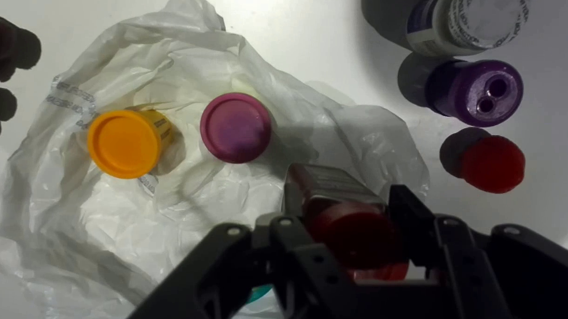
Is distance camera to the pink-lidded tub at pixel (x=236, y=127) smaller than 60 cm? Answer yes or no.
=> Yes
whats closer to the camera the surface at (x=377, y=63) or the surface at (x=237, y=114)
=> surface at (x=237, y=114)
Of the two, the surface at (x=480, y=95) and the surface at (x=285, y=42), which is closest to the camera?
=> surface at (x=480, y=95)
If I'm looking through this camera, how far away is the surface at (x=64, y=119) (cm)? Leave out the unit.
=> 25.5
